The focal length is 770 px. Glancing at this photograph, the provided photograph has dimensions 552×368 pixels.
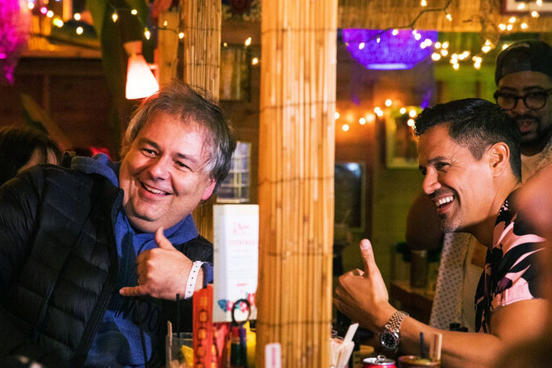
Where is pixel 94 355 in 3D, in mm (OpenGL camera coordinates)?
(-541, -509, -2271)

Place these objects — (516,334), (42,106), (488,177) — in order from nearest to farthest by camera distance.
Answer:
(516,334) < (488,177) < (42,106)

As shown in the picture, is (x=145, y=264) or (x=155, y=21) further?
(x=155, y=21)

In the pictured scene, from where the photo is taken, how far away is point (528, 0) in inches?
202

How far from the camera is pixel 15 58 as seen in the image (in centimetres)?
591

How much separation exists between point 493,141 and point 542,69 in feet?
4.09

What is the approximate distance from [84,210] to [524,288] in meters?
1.29

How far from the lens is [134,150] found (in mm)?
2492

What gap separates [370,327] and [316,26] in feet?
3.53

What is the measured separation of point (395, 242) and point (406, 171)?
2.37ft

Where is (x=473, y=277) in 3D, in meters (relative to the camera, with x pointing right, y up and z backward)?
(0.92, -0.43, -3.59)

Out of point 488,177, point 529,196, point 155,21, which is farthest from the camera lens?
point 155,21

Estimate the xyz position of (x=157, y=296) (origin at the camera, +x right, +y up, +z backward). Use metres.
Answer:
(-0.33, -0.32, -2.15)

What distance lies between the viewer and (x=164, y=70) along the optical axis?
16.2 ft

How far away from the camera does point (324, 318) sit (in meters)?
1.51

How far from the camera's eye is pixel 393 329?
2.20 m

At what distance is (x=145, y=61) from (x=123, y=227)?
3092mm

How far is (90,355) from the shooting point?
7.45 ft

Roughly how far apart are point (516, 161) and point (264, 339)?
1.44 metres

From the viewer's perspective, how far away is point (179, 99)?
2504mm

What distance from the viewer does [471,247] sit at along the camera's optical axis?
3630 millimetres

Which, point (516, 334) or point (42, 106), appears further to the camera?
point (42, 106)
